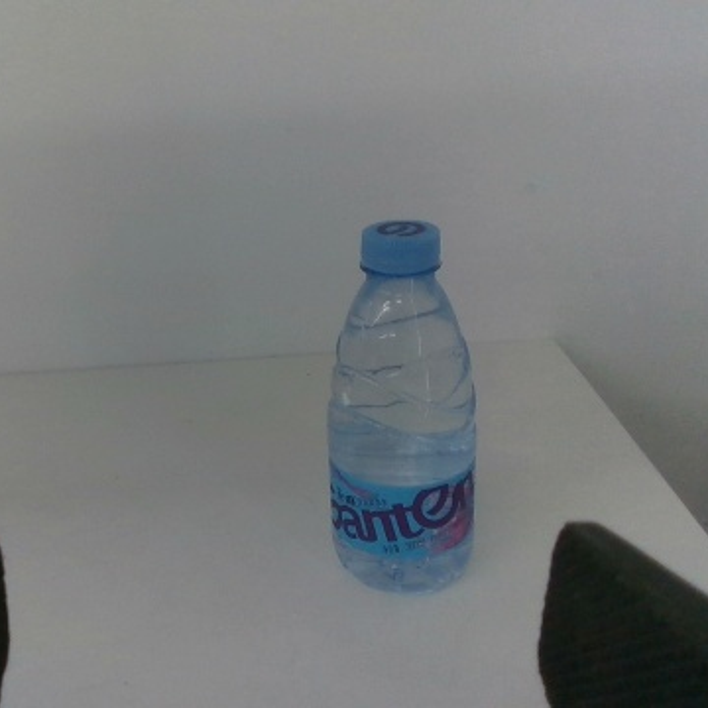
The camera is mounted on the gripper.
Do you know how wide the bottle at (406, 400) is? 0.062 m.
